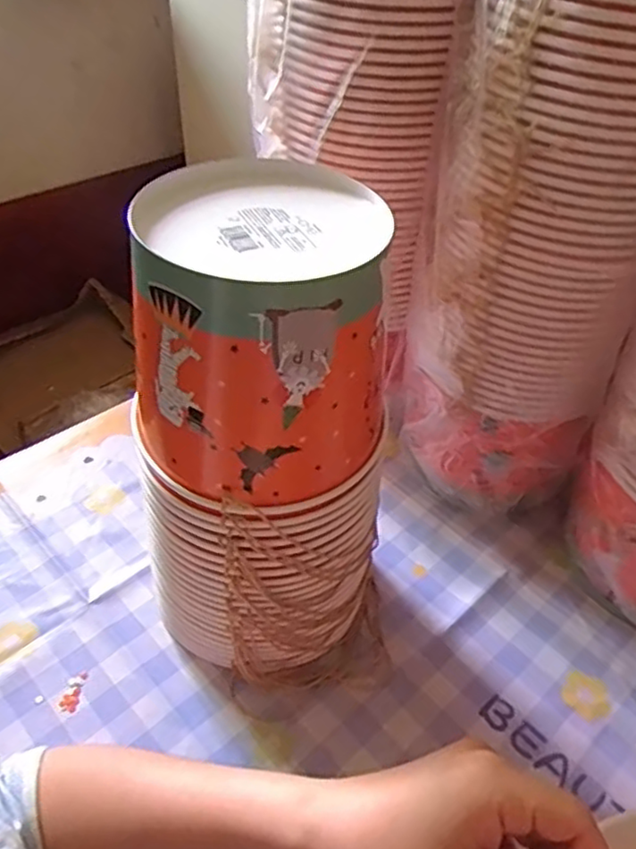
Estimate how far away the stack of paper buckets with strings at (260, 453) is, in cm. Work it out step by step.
Opposite edges: (263, 158), (263, 687)
True size ≈ 34.6 cm
Size in the image = 687 - 158 = 529 px
Focal length ≈ 670 px
Distance = focal length × true size / size in the image = 670 × 34.6 / 529 = 43.8 cm
